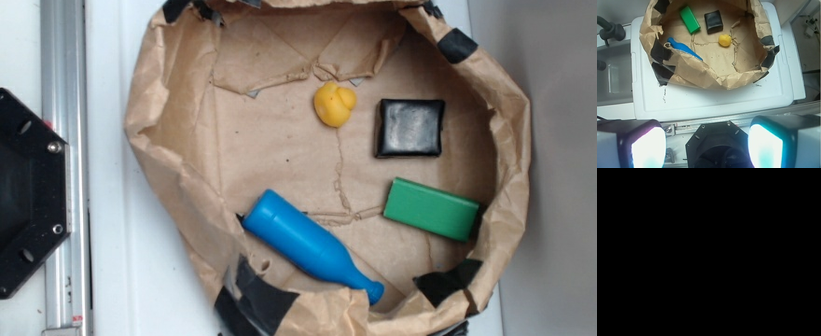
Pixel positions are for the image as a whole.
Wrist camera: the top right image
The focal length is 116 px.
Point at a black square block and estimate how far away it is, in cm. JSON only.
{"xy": [713, 21], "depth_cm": 28.3}
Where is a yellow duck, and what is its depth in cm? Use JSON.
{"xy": [724, 39], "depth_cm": 27.5}
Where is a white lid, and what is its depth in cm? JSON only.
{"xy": [702, 101], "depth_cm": 28.8}
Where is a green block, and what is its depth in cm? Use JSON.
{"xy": [689, 19], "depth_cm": 28.5}
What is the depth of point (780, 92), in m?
0.283
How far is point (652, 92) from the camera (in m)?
0.296
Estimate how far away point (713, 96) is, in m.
0.288
